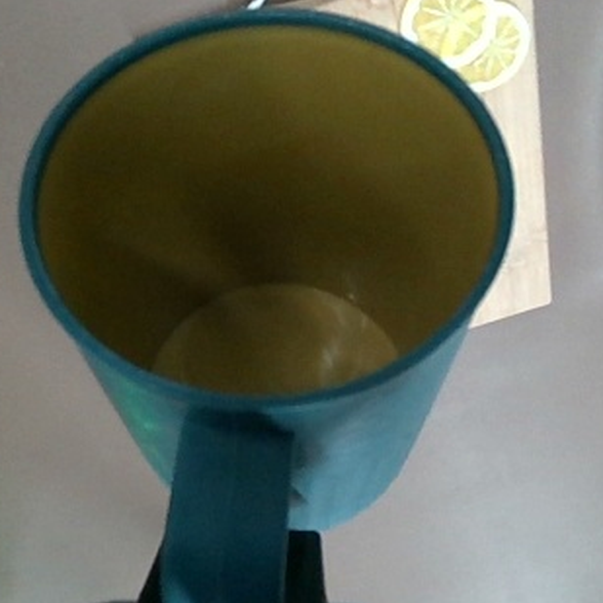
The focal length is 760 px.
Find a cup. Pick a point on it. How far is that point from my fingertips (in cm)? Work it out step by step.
Where the fingertips would meet: at (241, 600), depth ~ 16.4 cm
Cup: at (268, 207), depth ~ 18.7 cm
Ahead = object depth - fingertip depth = 18.7 - 16.4 = 2.3 cm
Right of the fingertips ~ 0.5 cm
Down from the fingertips ~ -8.9 cm
Distance = sqrt(ahead**2 + right**2 + down**2) = sqrt(2.3**2 + 0.5**2 + (-8.9)**2) = 9.2 cm
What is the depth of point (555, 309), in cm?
68.9
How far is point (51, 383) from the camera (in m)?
0.662
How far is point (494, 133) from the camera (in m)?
0.134
